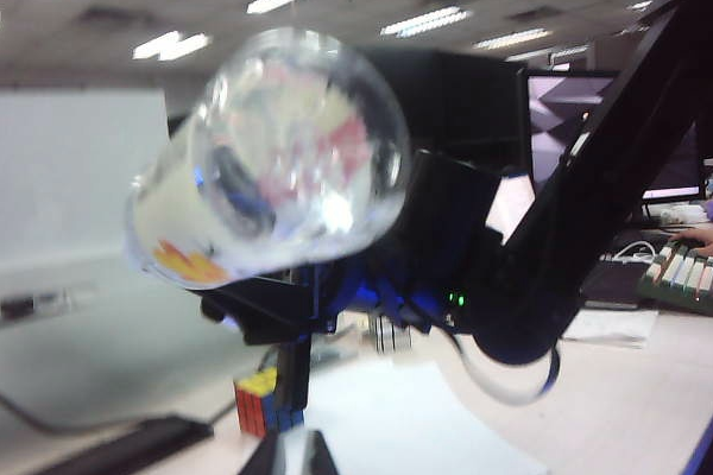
**Question:** What left-right shift would put the TCP in line with the bottle in centimeters? Just the number. Count right as positive.
**Answer:** -1.4

**Question:** How far away along the pointing direction is the bottle from the gripper fingertips in centimeters? Just the number.
**Answer:** 10.6

